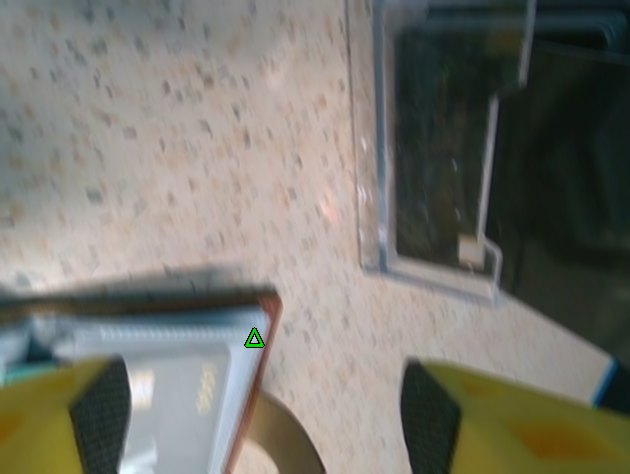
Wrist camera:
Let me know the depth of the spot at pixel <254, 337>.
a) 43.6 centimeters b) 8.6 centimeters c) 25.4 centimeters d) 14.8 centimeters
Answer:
d
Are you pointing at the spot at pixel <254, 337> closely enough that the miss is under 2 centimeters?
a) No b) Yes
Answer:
a
